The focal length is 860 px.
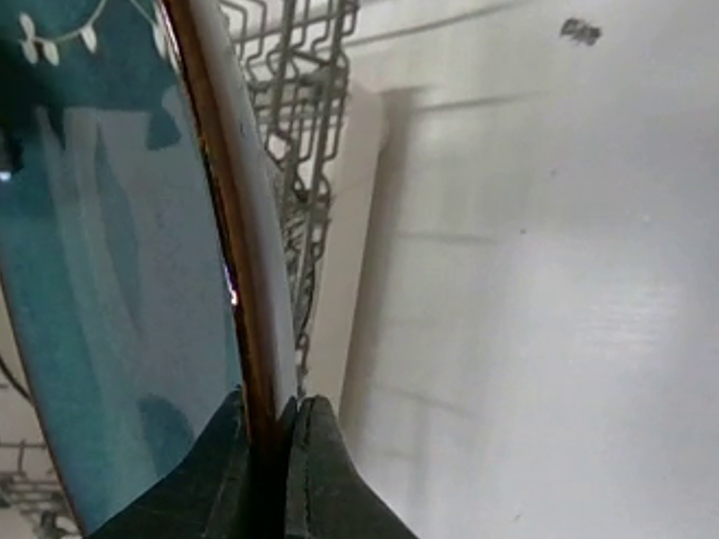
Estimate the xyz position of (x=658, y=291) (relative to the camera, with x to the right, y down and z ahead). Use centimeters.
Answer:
(14.8, 1.1, 43.4)

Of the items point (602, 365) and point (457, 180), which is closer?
point (602, 365)

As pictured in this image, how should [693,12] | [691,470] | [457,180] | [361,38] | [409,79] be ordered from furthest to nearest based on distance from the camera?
[361,38] → [409,79] → [457,180] → [693,12] → [691,470]

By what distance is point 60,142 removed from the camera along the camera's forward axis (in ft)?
0.680

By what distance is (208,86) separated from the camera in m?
0.109

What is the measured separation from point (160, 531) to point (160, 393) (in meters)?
0.118

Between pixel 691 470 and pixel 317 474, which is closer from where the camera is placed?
pixel 317 474

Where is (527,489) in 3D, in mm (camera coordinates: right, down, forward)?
(93, 123, 479)

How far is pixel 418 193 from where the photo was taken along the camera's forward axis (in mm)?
583

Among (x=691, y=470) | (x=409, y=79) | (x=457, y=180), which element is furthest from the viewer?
(x=409, y=79)

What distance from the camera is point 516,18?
0.534 m

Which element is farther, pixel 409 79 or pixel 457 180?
pixel 409 79

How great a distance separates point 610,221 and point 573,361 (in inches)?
3.03

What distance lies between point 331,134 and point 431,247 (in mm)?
104

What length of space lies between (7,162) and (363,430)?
406mm

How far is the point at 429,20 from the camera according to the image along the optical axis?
597 millimetres

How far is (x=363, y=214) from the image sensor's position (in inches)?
23.17

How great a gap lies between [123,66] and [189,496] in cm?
10.6

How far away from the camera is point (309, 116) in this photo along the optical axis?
59.8 centimetres

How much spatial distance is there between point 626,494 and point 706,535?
0.148 feet

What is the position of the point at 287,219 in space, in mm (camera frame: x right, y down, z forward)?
(-48, -33, 563)

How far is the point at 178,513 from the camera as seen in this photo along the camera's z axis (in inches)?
3.47

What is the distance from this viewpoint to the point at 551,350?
0.480 metres
